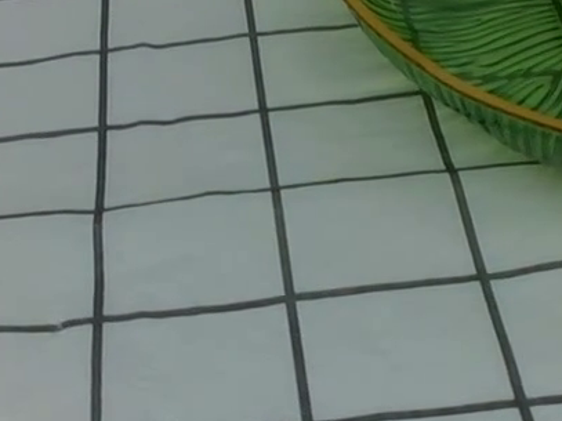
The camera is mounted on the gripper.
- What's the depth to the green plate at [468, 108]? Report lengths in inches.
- 12.3 in
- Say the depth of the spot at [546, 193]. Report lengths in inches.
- 13.0 in
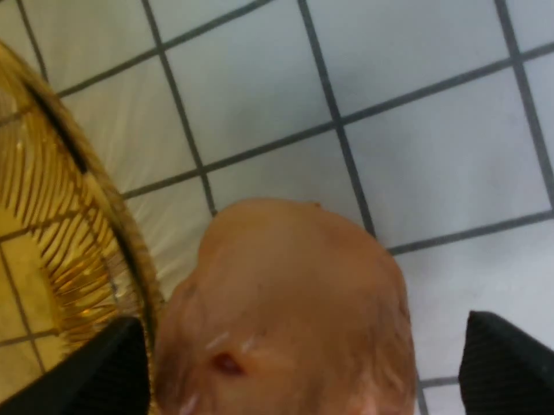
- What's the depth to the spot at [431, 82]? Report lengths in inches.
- 5.4 in
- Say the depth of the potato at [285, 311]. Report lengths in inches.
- 4.1 in
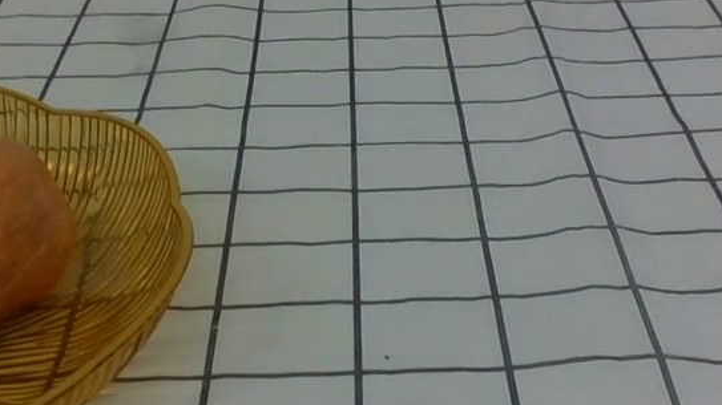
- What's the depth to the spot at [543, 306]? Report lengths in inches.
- 16.0 in
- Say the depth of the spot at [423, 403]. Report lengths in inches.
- 14.3 in
